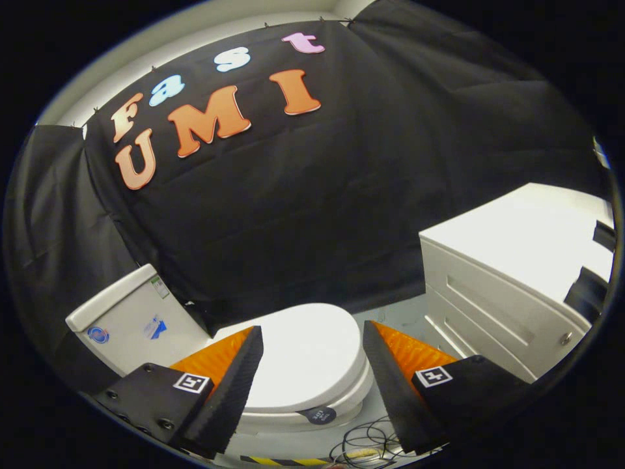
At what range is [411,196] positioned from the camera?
0.99m

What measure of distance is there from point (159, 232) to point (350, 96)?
4.362 ft

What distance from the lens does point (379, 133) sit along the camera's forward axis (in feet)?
2.88

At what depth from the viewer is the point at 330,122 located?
0.85m

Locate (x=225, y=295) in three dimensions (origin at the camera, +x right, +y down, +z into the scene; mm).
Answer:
(-548, 438, 1191)

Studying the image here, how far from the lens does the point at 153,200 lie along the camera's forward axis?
90.4cm

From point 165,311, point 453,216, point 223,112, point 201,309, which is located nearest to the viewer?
point 165,311

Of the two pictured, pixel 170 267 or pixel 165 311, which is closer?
pixel 165 311

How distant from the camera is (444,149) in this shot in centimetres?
86.2

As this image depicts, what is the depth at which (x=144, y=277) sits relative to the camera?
1.564 feet

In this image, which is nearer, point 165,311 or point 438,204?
point 165,311

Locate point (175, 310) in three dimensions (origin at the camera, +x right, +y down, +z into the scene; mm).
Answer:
(-452, 284, 536)

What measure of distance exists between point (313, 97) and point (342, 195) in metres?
0.59

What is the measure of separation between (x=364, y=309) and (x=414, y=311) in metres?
0.34

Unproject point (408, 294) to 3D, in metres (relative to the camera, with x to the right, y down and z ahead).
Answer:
(0.649, 0.458, 1.257)

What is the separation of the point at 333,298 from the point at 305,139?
108.9 centimetres

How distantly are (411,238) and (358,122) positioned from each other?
0.76m

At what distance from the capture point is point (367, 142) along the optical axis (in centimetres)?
90.0

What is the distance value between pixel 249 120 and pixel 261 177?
34.0cm

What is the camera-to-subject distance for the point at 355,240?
1095 millimetres

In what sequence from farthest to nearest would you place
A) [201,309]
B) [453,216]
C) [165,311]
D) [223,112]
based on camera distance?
1. [201,309]
2. [453,216]
3. [223,112]
4. [165,311]

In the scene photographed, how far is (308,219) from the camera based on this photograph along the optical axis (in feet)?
3.38
